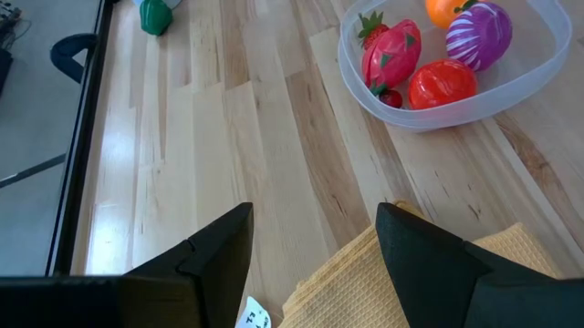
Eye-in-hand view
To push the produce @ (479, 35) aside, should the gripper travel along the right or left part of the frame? right
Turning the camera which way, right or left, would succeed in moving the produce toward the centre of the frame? right
